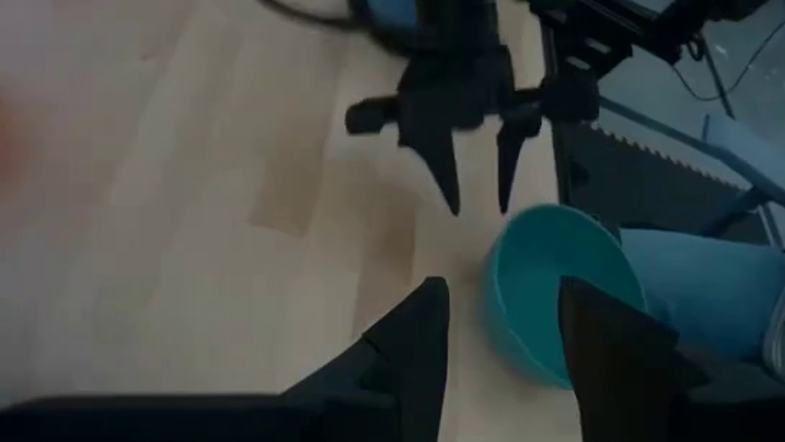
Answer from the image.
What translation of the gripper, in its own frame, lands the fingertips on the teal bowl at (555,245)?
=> Right: 0.071 m, down: 0.114 m, forward: 0.293 m
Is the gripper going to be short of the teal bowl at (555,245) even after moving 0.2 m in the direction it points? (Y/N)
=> Y
